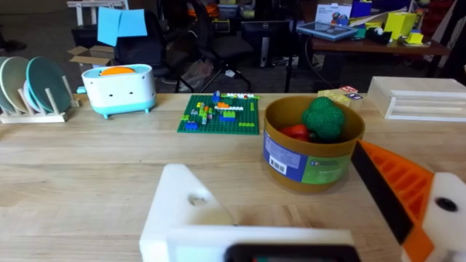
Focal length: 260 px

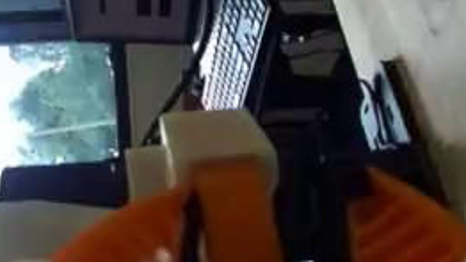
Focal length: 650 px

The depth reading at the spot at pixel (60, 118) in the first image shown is 21.4 inches.
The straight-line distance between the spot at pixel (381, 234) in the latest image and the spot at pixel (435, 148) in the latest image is 12.2 inches.
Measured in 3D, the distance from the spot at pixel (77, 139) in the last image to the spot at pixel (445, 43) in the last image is 128.8 inches.
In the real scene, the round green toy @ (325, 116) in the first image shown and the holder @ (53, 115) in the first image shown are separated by 20.6 inches, point to point.
